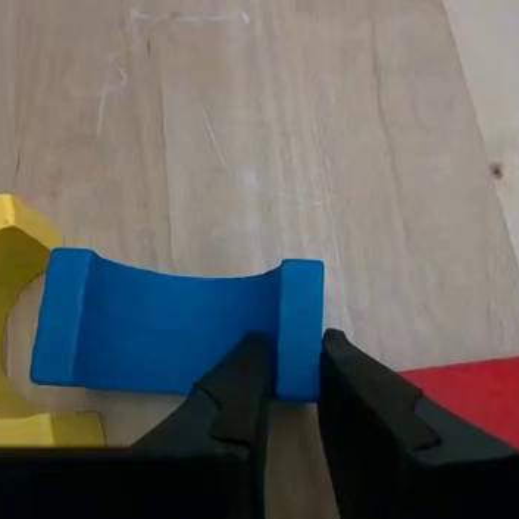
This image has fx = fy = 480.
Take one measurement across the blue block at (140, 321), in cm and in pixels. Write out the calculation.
Physical size ≈ 6.1 cm
Endpoints: (39, 316), (321, 331)
Size in the image = sqrt((321 - 39)^2 + (331 - 316)^2) = 282 px
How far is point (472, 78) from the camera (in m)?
0.145
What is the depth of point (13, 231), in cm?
11.0
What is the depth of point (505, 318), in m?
0.124
